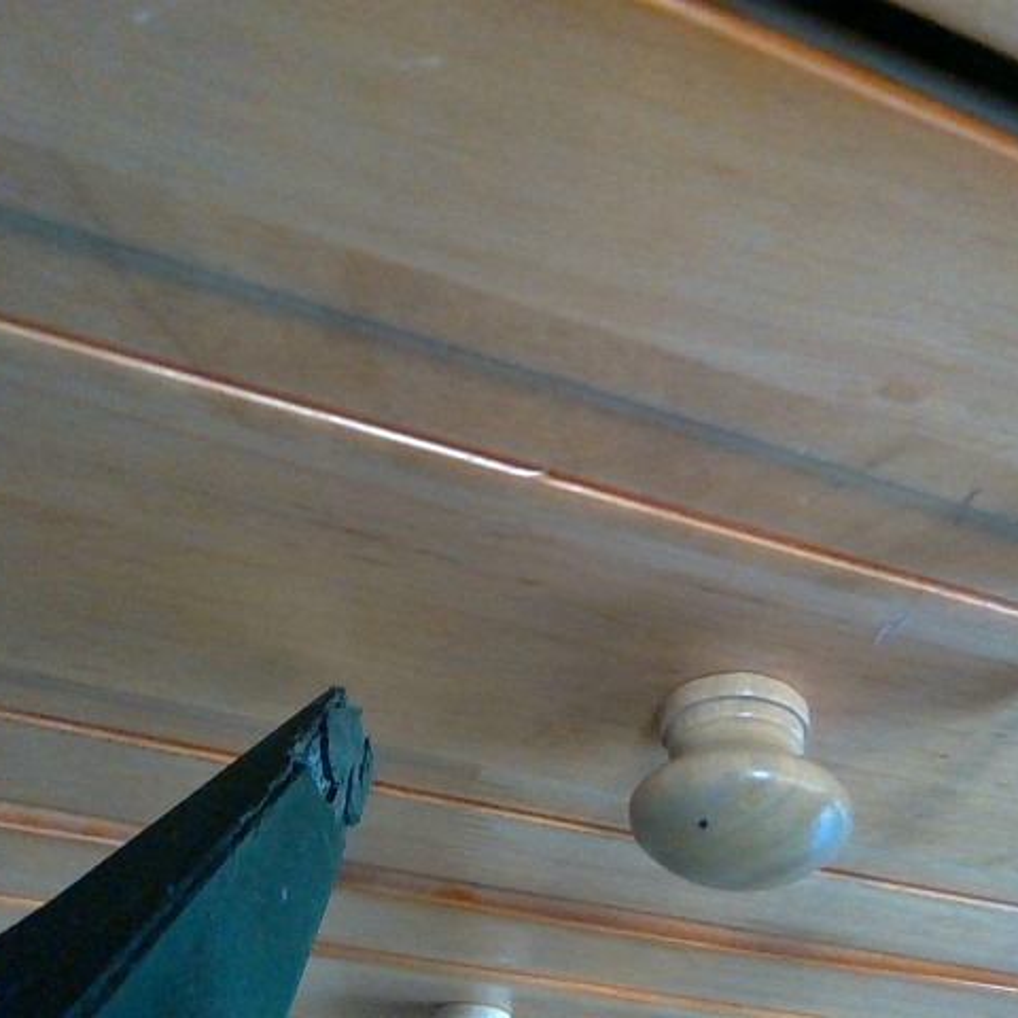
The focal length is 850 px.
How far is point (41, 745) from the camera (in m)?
0.123
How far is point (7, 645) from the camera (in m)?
0.105
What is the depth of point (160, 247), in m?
0.065
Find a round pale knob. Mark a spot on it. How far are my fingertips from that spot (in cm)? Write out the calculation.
Where the fingertips would meet: at (684, 708), depth ≈ 10.0 cm
Round pale knob: at (736, 815), depth ≈ 9.1 cm
Ahead = object depth - fingertip depth = 9.1 - 10.0 = -0.9 cm
Right of the fingertips ≈ 0.5 cm
Down from the fingertips ≈ 0.9 cm
Distance = √(ahead² + right² + down²) = √((-0.9)² + 0.5² + 0.9²) = 1.4 cm
